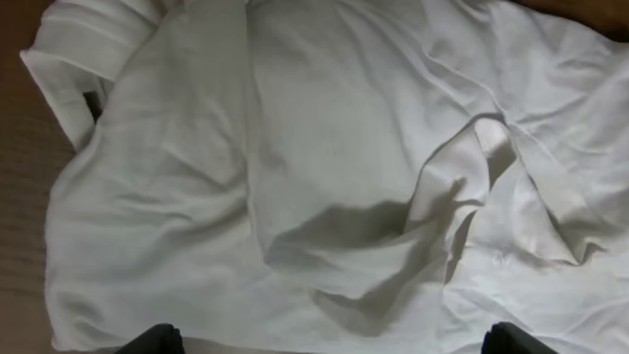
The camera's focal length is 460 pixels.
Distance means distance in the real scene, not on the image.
- dist point (378, 55) to point (500, 193): 92 millimetres.
- dist point (346, 183) to point (133, 142): 83 millimetres.
- dist point (210, 34) to point (533, 46): 143 millimetres.
